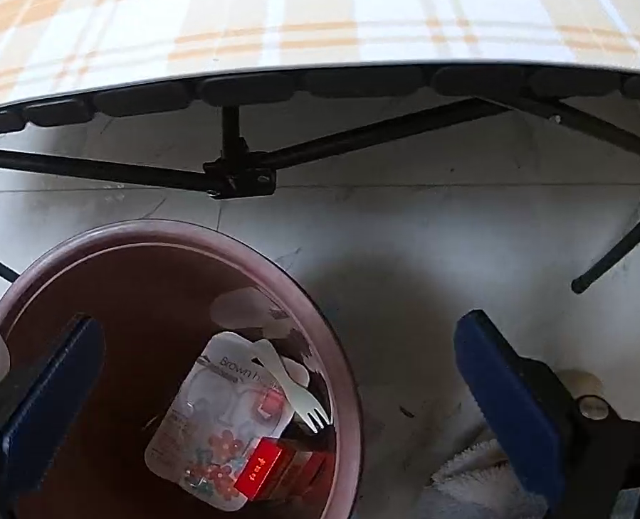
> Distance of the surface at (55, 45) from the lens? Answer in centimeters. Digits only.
11.0
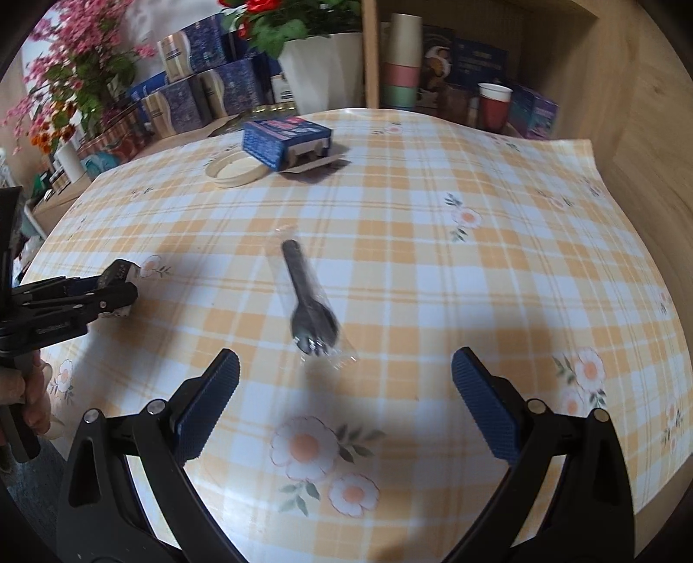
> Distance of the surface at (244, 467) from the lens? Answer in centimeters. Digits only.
11.8
